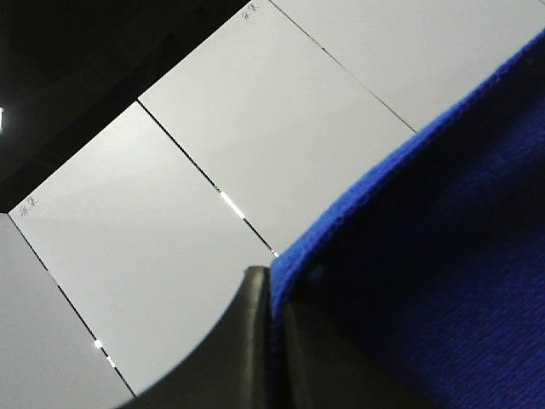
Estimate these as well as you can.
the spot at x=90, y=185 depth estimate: 37 inches
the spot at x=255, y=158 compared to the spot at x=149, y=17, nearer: The spot at x=255, y=158
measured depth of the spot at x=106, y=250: 36 inches
